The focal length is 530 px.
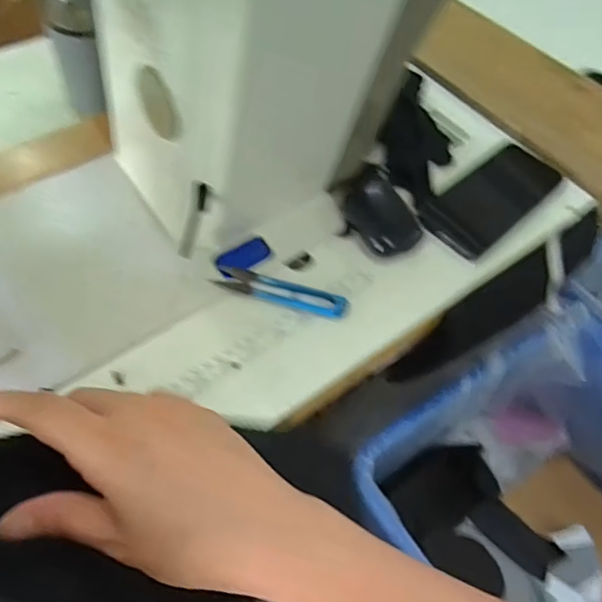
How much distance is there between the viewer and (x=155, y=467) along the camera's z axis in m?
0.22

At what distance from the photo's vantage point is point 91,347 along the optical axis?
40.4 cm

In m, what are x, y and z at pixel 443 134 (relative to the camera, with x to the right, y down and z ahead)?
(0.154, -0.180, 0.594)

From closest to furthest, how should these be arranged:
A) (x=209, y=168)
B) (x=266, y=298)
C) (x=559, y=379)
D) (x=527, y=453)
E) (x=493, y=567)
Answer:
(x=209, y=168) → (x=266, y=298) → (x=493, y=567) → (x=559, y=379) → (x=527, y=453)

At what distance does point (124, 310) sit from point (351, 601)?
0.28 m

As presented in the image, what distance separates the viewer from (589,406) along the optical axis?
0.73 m

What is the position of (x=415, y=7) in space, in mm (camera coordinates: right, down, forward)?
(74, -190, 357)

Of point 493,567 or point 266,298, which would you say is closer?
point 266,298

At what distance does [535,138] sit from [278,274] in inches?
13.70

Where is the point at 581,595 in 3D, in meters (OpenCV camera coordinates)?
(0.342, 0.359, 0.649)

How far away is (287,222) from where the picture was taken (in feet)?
1.62

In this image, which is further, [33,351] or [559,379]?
[559,379]

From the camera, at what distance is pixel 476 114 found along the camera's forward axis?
23.93 inches

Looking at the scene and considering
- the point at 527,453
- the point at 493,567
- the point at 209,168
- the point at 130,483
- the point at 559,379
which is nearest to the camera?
the point at 130,483

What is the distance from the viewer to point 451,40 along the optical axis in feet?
2.21

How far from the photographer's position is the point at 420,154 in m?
0.55

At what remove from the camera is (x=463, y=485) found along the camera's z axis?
0.69 meters

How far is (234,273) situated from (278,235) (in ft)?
0.19

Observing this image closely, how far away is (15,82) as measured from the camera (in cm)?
56.8

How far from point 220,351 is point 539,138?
17.05 inches

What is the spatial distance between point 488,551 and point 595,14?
0.82 meters

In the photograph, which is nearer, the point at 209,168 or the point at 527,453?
the point at 209,168

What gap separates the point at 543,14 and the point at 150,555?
99.0 cm
